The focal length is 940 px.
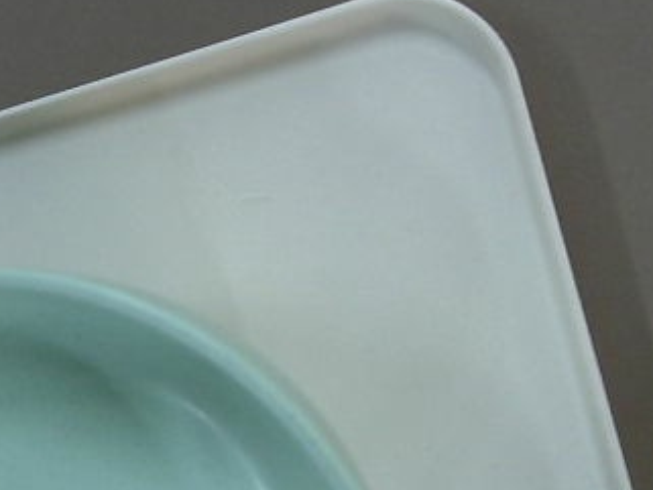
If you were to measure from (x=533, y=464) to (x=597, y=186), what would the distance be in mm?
86

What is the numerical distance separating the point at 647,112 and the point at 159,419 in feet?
0.520

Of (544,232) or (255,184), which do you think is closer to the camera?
(544,232)

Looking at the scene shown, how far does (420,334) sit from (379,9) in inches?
3.93

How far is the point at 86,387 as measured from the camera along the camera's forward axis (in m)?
0.228

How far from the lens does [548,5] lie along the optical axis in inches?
10.62

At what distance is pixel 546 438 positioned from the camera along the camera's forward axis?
28.6 centimetres

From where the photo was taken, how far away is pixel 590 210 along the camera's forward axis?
0.275 meters

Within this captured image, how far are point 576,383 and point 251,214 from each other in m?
0.112

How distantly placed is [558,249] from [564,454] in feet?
0.203

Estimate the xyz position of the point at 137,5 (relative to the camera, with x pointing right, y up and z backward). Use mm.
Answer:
(-62, 79, -303)

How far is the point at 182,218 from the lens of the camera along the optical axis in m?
0.307

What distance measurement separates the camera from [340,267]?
0.295 metres

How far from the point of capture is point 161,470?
0.747ft

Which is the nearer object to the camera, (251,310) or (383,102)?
(383,102)

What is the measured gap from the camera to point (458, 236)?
0.284m

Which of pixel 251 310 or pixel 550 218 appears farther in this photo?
pixel 251 310

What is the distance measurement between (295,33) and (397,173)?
5.3cm

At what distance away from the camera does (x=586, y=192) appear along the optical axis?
0.275 m

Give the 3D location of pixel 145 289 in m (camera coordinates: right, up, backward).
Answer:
(-0.060, -0.015, -0.314)

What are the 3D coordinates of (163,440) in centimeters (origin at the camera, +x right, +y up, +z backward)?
(-3.9, -4.6, -22.9)
